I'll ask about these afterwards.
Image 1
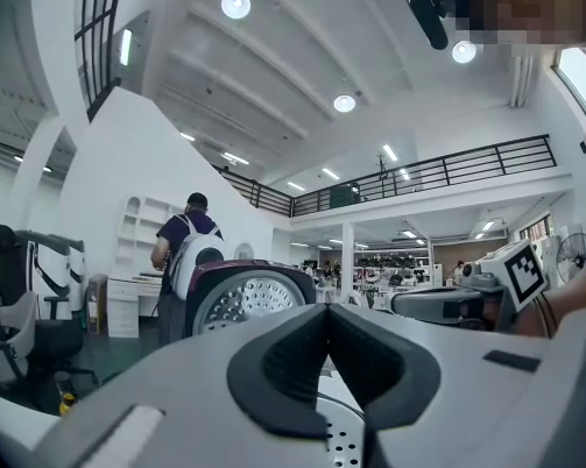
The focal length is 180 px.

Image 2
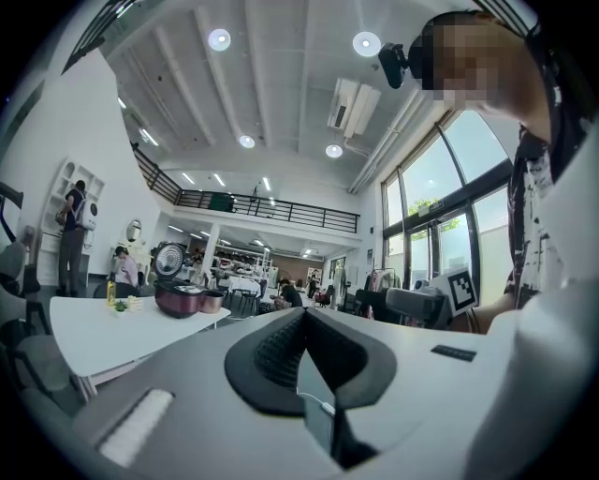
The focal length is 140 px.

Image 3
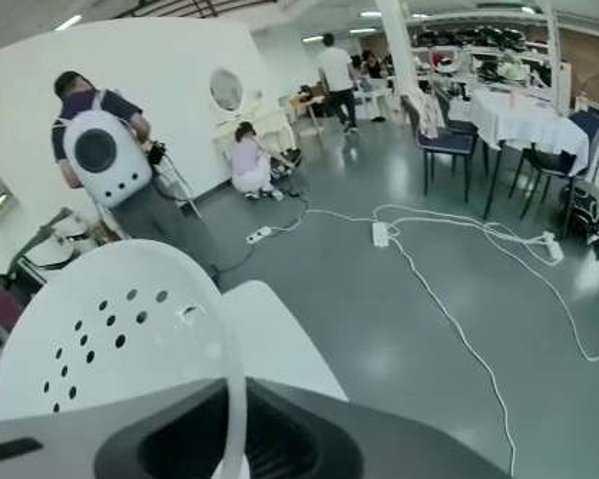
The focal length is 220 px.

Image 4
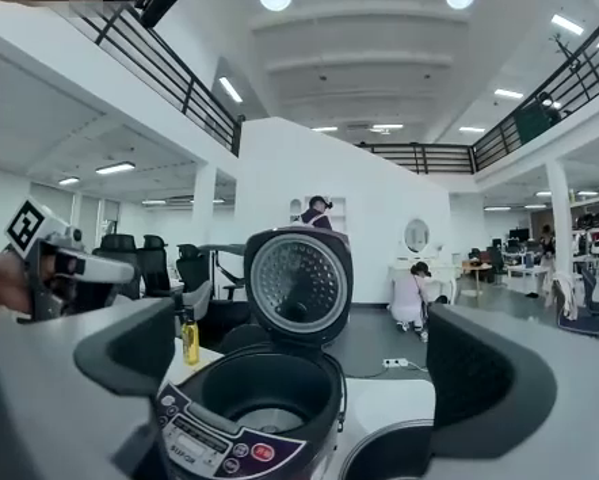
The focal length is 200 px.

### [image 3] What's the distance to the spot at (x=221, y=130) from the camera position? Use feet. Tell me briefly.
9.0 feet or so.

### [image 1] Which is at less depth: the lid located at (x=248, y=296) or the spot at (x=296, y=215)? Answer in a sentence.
The lid located at (x=248, y=296) is the nearer one.

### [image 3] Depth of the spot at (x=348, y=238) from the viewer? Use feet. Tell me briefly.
5.3 feet.

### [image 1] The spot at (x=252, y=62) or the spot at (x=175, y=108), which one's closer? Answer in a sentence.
The spot at (x=252, y=62) sits closer.

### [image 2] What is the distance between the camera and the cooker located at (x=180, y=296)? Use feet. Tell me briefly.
About 2.2 feet from the camera.

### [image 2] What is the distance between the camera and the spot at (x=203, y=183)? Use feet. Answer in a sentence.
It's 25.6 feet away.

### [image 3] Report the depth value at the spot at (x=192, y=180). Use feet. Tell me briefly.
Depth: 9.3 feet.

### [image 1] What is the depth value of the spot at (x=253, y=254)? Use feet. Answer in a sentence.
I'd say 12.2 feet.

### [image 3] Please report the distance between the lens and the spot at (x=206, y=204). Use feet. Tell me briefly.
9.3 feet or so.

